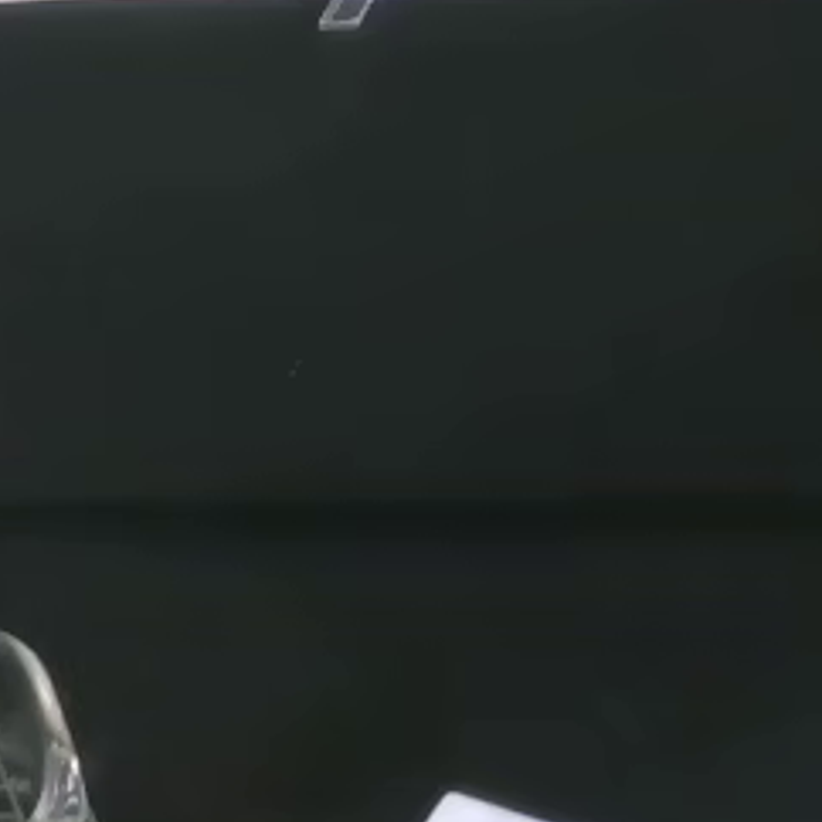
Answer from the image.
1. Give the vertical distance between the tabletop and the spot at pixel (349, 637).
approx. 0.00 m
